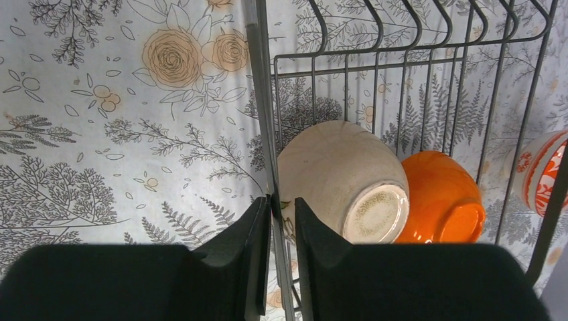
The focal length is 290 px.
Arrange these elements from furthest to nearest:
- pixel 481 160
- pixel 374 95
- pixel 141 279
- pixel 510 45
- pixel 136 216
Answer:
pixel 481 160, pixel 510 45, pixel 374 95, pixel 136 216, pixel 141 279

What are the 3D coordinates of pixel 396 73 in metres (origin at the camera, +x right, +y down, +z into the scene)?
(0.107, -0.087, 0.276)

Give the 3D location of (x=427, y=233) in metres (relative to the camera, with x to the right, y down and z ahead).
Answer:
(0.125, 0.062, 0.252)

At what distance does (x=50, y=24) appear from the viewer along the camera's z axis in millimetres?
170

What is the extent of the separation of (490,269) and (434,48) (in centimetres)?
30.6

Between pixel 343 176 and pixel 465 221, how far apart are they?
151mm

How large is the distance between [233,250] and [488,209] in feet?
1.50

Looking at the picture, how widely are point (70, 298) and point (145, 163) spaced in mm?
201

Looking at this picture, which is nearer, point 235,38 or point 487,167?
point 235,38

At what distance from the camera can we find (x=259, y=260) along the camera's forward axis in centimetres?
8.7

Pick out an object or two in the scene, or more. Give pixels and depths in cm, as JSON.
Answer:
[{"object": "glossy orange bowl", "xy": [442, 201], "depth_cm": 24.8}, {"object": "beige bowl", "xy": [338, 184], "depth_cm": 18.5}]

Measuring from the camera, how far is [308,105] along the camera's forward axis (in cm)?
25.1

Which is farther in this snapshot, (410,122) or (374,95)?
(410,122)

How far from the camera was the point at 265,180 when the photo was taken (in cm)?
25.8

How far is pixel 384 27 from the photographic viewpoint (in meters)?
0.26

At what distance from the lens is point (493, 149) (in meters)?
0.37

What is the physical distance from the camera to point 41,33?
0.17 meters

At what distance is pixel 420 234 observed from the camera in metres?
0.25
